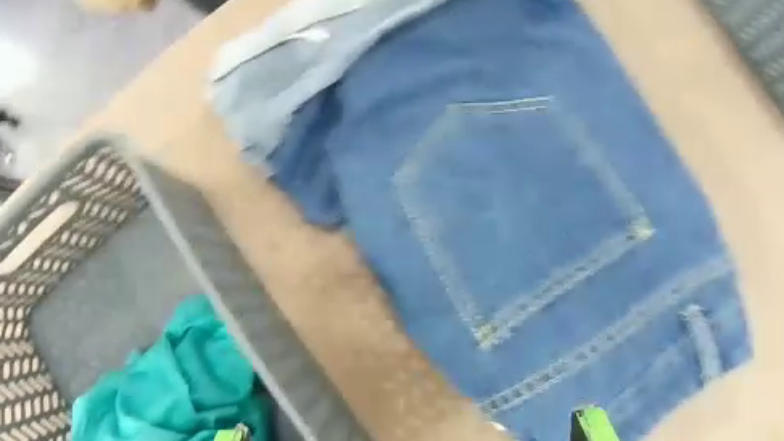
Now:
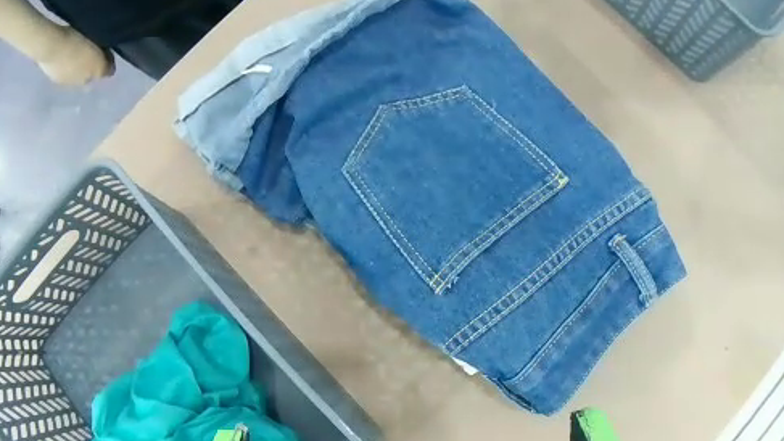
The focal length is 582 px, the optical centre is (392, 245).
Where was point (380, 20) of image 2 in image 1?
[467, 2]
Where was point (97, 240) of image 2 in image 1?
[97, 212]
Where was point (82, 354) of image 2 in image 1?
[72, 331]
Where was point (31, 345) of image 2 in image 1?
[16, 313]
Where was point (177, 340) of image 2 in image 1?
[175, 343]
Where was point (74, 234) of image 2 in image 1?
[71, 207]
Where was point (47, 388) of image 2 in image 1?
[29, 364]
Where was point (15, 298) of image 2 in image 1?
out of view
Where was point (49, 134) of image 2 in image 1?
[78, 49]
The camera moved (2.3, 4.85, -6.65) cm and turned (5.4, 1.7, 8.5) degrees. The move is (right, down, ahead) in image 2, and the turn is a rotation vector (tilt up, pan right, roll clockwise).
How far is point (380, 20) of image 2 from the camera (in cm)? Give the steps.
Same point in image 1: (467, 2)
Lens distortion: too large to triangulate
Estimated depth ≈ 42.8 cm
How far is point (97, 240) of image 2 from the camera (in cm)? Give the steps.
Same point in image 1: (97, 212)
Lens distortion: too large to triangulate
Estimated depth ≈ 44.0 cm
